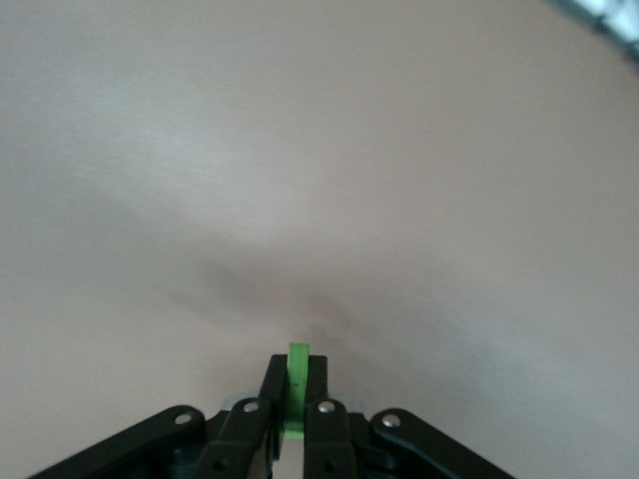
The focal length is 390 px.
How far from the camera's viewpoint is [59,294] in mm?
203

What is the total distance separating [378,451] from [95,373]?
0.170 metres

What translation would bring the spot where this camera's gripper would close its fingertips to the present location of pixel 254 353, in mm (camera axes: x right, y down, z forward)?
(-27, -2, 46)

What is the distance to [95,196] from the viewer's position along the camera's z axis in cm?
20.2

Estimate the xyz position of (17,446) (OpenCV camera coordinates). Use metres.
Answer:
(-0.162, 0.108, 0.205)

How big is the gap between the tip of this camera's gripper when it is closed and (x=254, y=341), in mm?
54

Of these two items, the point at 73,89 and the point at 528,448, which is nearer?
the point at 73,89

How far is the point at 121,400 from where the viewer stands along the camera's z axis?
8.17 inches

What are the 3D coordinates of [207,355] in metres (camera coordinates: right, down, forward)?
(-0.063, 0.061, 0.209)

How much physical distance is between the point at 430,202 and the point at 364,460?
142 mm

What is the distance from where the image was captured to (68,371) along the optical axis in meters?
0.205

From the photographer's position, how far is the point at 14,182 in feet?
0.655

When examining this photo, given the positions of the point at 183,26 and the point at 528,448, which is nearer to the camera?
the point at 183,26

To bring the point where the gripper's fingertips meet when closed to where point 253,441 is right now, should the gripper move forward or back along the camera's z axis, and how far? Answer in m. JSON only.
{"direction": "back", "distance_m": 0.061}

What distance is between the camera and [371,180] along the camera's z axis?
8.28 inches

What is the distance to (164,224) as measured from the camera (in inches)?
8.07

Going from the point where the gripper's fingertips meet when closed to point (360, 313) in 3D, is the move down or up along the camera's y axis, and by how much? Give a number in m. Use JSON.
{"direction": "up", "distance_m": 0.024}

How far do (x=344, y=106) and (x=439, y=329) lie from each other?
0.439 ft

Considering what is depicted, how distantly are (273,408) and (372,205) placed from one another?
121mm

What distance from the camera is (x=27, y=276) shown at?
0.662 ft

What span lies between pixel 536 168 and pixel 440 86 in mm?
71

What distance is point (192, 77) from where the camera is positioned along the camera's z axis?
20.3cm

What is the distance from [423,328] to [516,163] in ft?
0.348

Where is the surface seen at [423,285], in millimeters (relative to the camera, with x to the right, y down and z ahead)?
(56, 23, 215)
